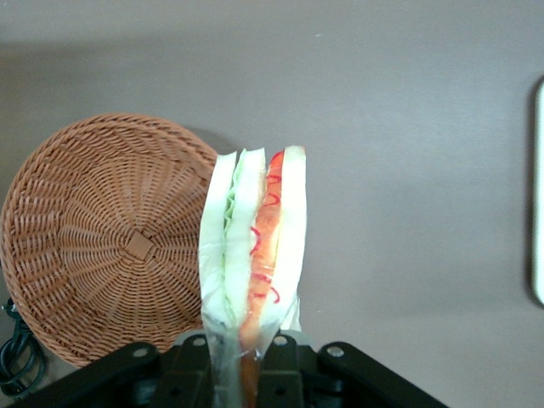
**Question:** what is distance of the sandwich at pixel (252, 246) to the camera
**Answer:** 141 mm, roughly.

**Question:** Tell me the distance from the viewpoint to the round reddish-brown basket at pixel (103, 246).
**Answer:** Maybe 394 mm.

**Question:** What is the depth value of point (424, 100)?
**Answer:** Roughly 361 mm from the viewpoint.

